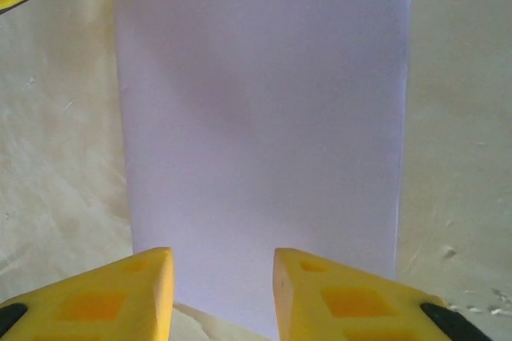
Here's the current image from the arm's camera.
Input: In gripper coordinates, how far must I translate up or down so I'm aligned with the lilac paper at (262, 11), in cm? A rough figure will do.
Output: Up by 6 cm.
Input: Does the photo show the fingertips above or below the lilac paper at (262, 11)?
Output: Below.
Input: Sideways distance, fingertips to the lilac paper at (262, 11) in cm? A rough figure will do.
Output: Right by 1 cm.
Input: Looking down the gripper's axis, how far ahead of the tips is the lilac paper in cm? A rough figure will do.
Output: Approx. 3 cm.
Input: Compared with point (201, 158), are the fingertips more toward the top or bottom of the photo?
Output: Bottom.
